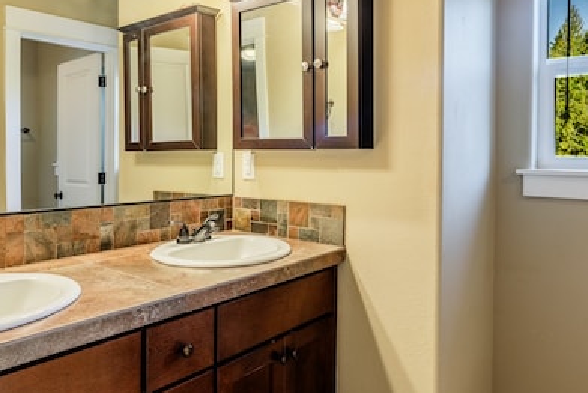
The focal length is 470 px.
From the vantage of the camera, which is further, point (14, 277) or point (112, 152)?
point (112, 152)

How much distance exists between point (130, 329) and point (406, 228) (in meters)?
0.94

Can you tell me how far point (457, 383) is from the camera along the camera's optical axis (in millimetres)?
1732

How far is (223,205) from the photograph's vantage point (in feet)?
6.67

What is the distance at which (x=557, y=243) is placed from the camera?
191cm

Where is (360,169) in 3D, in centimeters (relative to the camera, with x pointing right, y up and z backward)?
(23, 10, -168)

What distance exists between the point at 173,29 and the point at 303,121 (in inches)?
27.4

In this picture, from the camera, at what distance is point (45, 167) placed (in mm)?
1439

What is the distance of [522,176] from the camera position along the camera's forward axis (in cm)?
194

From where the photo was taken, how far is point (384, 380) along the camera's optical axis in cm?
168

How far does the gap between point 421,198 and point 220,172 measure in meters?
0.90

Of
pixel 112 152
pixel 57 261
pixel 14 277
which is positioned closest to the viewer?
pixel 14 277

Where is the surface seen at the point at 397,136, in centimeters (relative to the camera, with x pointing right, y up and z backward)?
(34, 20, -159)

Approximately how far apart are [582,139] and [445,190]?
2.46 ft

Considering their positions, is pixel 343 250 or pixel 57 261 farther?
pixel 343 250

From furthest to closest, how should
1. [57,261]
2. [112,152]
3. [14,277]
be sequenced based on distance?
[112,152] → [57,261] → [14,277]

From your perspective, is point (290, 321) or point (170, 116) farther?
point (170, 116)

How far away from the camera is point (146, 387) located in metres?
1.08

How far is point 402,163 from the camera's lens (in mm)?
1588

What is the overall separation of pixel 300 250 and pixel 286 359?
355mm

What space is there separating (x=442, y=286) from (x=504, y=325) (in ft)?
2.13

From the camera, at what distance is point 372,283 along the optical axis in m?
1.69

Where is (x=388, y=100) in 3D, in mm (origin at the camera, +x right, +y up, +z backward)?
(315, 327, -1599)
